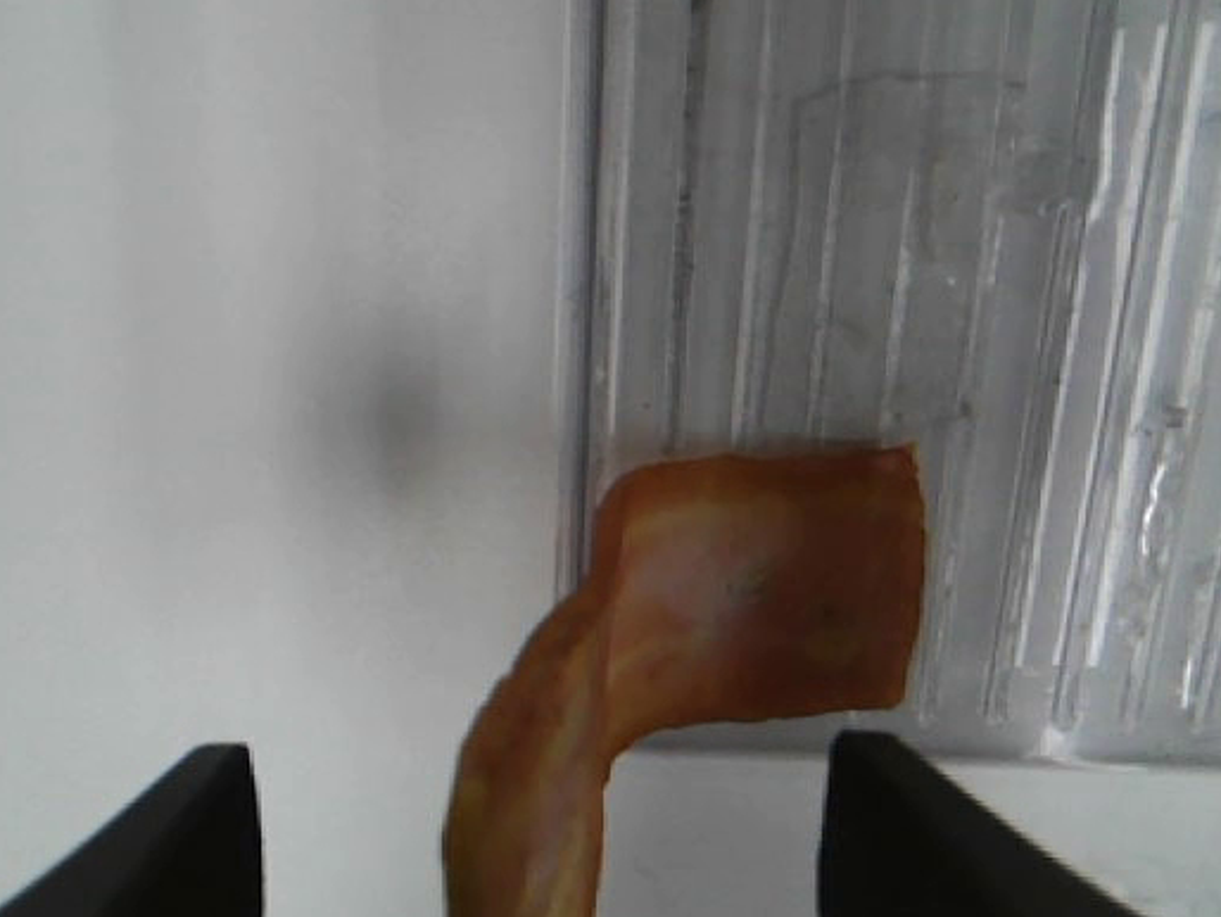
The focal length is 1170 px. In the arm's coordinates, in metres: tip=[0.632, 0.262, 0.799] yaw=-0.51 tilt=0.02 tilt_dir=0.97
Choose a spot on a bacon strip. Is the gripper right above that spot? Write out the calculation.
Bacon strip: at (754, 587)
Where the gripper would land: (533, 821)
Error right in the picture ≈ 0.035 m
Error up in the picture ≈ 0.000 m
Picture right, in the arm's axes = (cos(yaw), sin(yaw)) = (cos(-0.51), sin(-0.51)) = (0.873, -0.488)
Picture up, in the arm's axes = (-sin(yaw), cos(yaw)) = (0.488, 0.873)
Move = error right · picture right + error up · picture up = 0.035 · (0.873, -0.488) + 0.000 · (0.488, 0.873) = (0.031, -0.017) m
Target = tip + move = (0.632, 0.262) + (0.031, -0.017) = (0.663, 0.245) m
Length of the move = √(0.031² + (-0.017)²) = 0.035 m
Lined up (within 0.02 m)? 0.035 ≥ 0.02, so no
